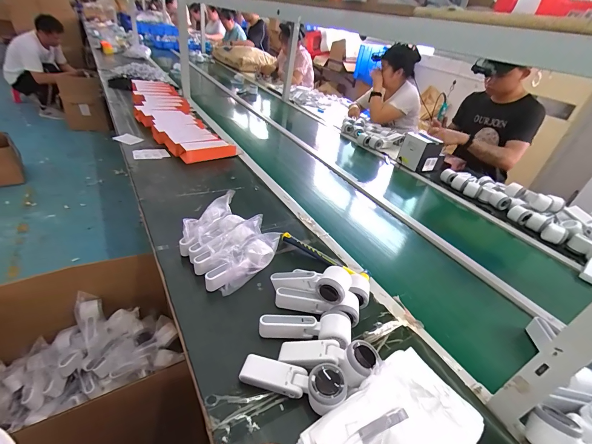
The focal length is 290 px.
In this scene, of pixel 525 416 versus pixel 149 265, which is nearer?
pixel 525 416

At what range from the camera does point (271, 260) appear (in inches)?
27.93

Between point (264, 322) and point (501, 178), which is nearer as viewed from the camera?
point (264, 322)

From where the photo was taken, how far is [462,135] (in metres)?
1.42

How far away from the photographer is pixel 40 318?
794 mm

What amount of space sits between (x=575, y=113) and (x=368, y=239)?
2039mm

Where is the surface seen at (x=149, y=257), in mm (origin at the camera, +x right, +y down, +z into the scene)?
(-432, 105, 866)

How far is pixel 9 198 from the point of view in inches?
76.16

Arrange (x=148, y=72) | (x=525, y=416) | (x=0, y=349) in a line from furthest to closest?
(x=148, y=72)
(x=0, y=349)
(x=525, y=416)

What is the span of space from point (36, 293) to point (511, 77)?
1.94m

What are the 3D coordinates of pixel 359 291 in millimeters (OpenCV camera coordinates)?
(132, 145, 608)

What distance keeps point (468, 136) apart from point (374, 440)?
58.41 inches

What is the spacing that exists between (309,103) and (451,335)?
1744 mm

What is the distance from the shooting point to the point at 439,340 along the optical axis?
2.019ft

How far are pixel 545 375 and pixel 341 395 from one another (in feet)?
0.94

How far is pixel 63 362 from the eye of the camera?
2.423ft

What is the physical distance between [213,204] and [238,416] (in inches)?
18.75

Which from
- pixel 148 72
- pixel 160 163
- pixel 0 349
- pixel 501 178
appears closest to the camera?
pixel 0 349

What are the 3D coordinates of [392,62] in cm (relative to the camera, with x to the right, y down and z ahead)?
(57.1, -94.4, 174.0)

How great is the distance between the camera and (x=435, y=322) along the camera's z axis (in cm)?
65.2

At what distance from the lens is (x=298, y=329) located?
0.54 meters

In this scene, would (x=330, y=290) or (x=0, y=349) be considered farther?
(x=0, y=349)

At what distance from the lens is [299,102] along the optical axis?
2.04 meters
